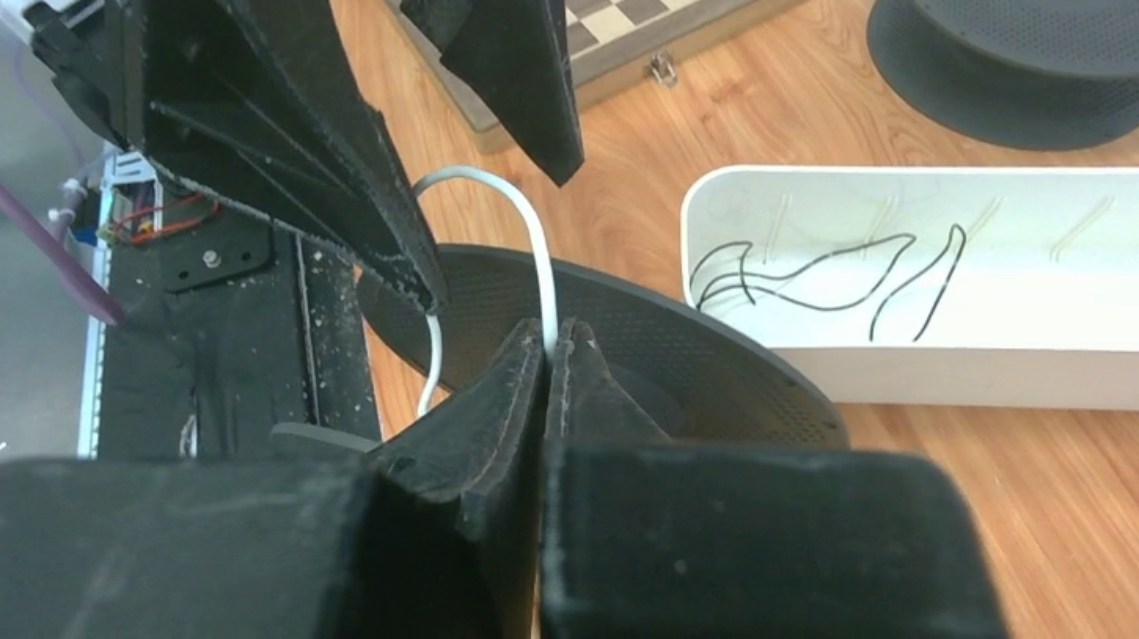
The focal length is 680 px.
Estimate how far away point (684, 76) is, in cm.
49.7
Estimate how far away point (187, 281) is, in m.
0.42
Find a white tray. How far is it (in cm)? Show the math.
Pixel: (1089, 310)
Edges: (962, 404), (963, 171)
Span in the image = √((963 − 962)² + (404 − 171)²) = 233 px
Actual span ≈ 11.9 cm
Distance from the camera = focal length × actual span ÷ span in the image = 680 × 11.9 ÷ 233 = 34.7 cm
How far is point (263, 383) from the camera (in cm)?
39.1
